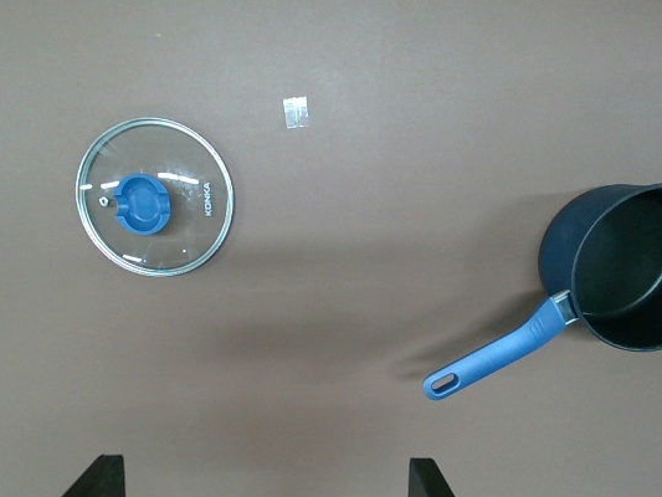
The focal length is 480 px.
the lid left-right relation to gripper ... left
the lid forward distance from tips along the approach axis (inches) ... 13.0
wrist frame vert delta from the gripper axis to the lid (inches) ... up 4.8
